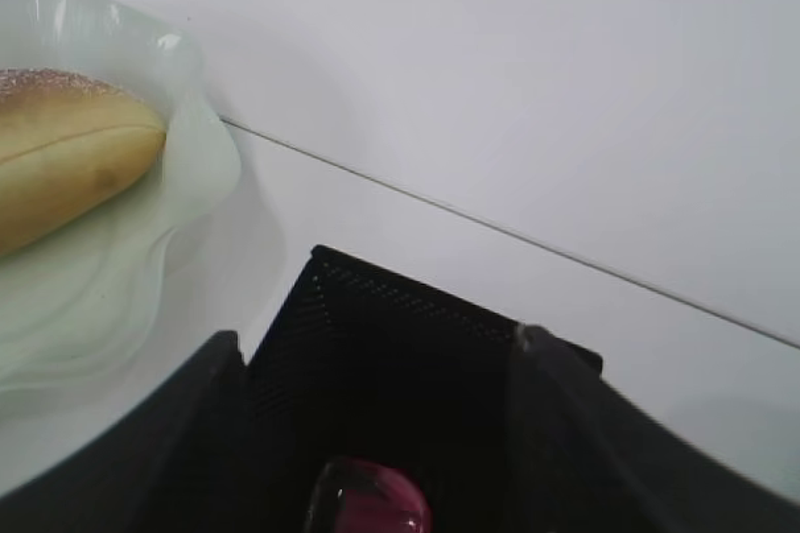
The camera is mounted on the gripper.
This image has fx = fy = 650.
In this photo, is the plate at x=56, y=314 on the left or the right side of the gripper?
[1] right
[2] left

[2]

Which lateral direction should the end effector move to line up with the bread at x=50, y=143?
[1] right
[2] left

[2]

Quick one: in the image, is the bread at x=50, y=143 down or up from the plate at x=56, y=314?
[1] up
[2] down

[1]

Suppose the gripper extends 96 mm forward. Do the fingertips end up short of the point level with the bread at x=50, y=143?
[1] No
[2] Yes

[2]

